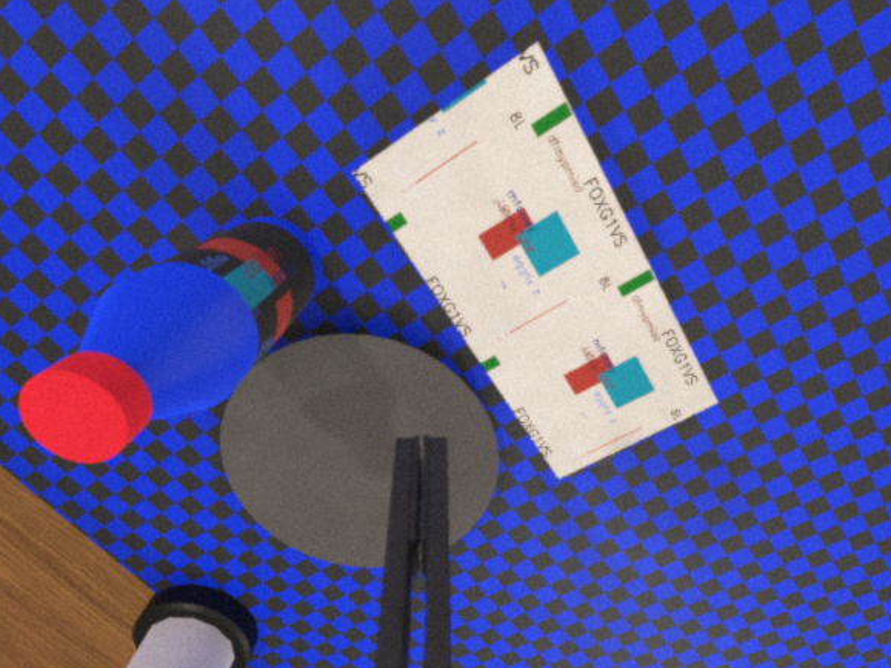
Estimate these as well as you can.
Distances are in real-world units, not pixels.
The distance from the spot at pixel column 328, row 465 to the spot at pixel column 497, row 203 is 21.0cm.
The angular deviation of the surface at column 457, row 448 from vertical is 70°.
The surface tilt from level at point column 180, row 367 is 67°.
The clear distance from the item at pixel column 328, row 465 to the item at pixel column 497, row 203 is 2.1cm.
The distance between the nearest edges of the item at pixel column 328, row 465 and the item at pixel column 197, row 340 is 1.4cm.
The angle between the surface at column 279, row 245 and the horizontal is 90°.
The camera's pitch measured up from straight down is 22°.
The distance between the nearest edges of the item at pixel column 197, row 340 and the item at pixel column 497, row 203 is 5.3cm.
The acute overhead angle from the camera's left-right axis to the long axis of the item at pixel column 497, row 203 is 57°.
